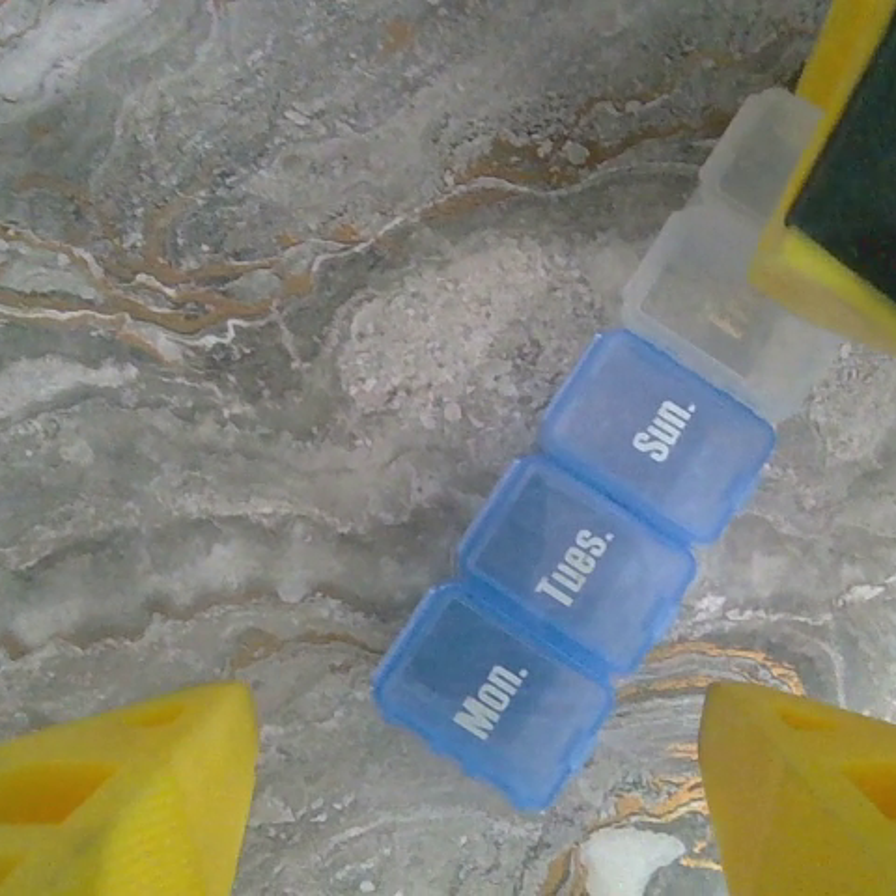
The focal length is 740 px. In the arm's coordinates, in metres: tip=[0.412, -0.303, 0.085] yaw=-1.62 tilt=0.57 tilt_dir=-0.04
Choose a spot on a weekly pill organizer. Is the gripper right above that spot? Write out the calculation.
Weekly pill organizer: pixel (503, 671)
Where the gripper would land: (480, 668)
Offset right in the picture ≈ 0.004 m
Offset up in the picture ≈ -0.001 m
Picture right, in the arm's axes = (cos(yaw), sin(yaw)) = (cos(-1.62), sin(-1.62)) = (-0.049, -0.999)
Picture up, in the arm's axes = (-sin(yaw), cos(yaw)) = (0.999, -0.049)
Move = offset right × picture right + offset up × picture up = 0.004 × (-0.049, -0.999) + (-0.001) × (0.999, -0.049) = (-0.001, -0.004) m
Goal = tip + move = (0.412, -0.303) + (-0.001, -0.004) = (0.411, -0.307) m
Distance to move = √((-0.001)² + (-0.004)²) = 0.004 m
Lined up (within 0.02 m)? 0.004 < 0.02, so yes
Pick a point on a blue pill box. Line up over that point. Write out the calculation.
Blue pill box: pixel (635, 424)
Where the gripper would land: (480, 668)
Offset right in the picture ≈ 0.029 m
Offset up in the picture ≈ 0.044 m
Picture right, in the arm's axes = (cos(yaw), sin(yaw)) = (cos(-1.62), sin(-1.62)) = (-0.049, -0.999)
Picture up, in the arm's axes = (-sin(yaw), cos(yaw)) = (0.999, -0.049)
Move = offset right × picture right + offset up × picture up = 0.029 × (-0.049, -0.999) + 0.044 × (0.999, -0.049) = (0.043, -0.031) m
Goal = tip + move = (0.412, -0.303) + (0.043, -0.031) = (0.455, -0.334) m
Distance to move = √(0.043² + (-0.031)²) = 0.053 m
Already lined up (within 0.02 m)? 0.053 ≥ 0.02, so no
